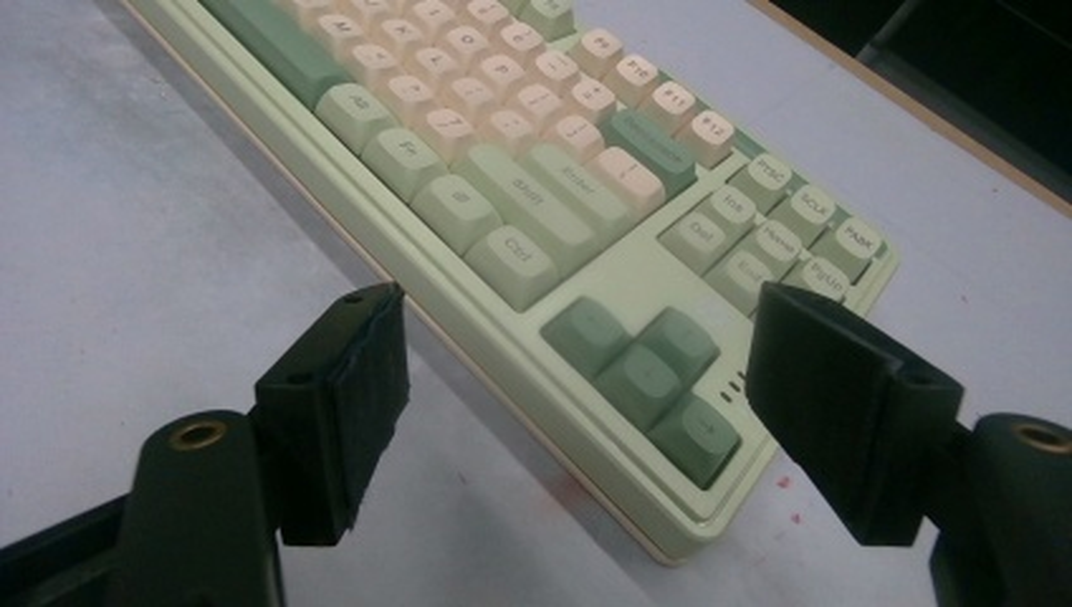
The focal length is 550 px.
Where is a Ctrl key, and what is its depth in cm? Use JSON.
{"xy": [506, 259], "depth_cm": 15.0}
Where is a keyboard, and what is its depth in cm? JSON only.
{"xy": [577, 216], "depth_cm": 17.0}
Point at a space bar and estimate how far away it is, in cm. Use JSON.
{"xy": [261, 26], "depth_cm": 17.8}
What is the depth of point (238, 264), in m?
0.157
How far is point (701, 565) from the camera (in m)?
0.146
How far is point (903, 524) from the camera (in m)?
0.073
